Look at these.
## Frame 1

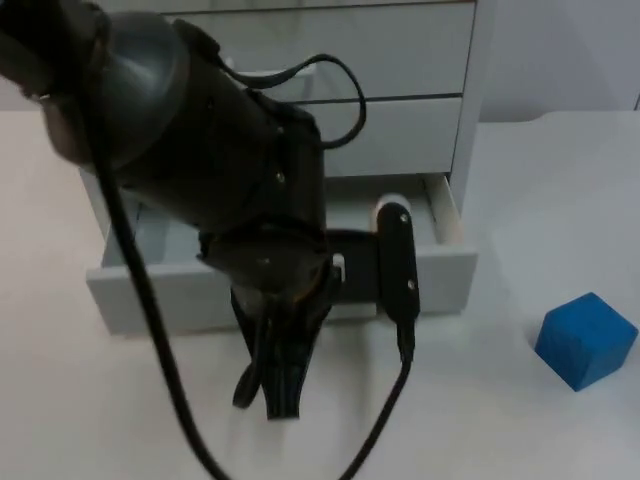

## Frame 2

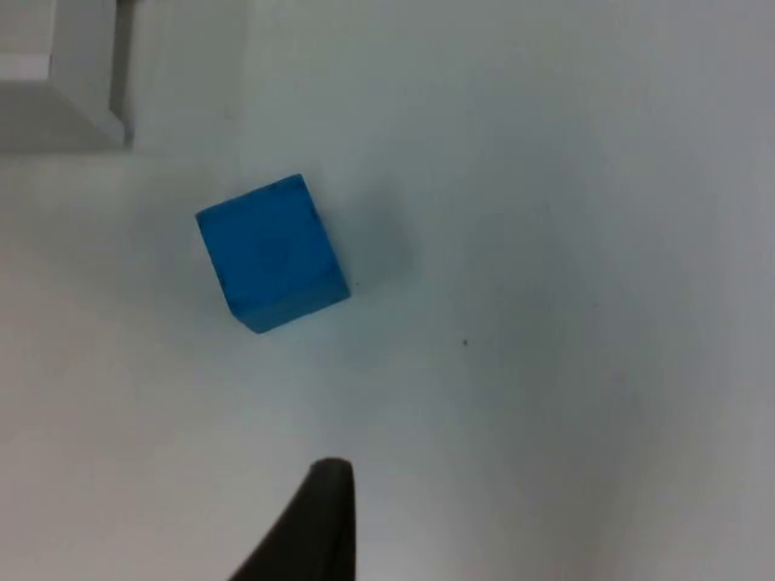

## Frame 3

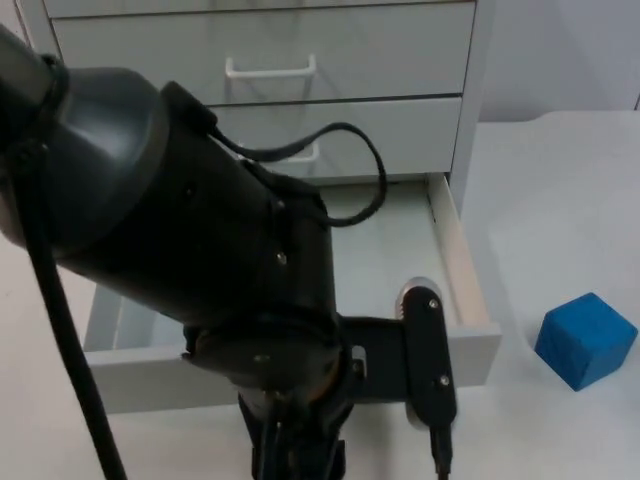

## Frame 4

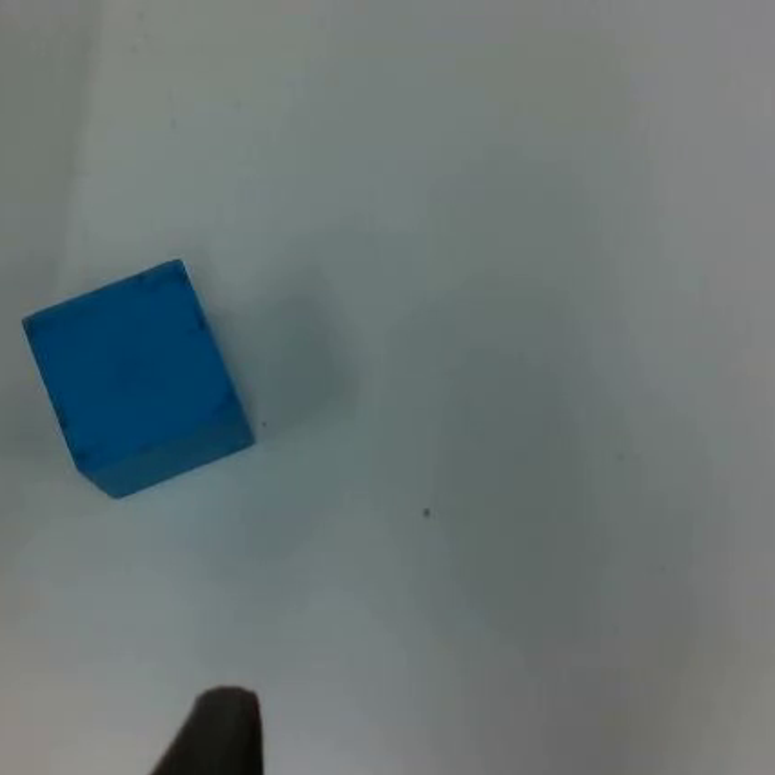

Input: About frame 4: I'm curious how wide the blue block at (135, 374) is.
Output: 0.050 m.
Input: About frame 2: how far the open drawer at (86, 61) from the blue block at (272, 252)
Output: 0.136 m.
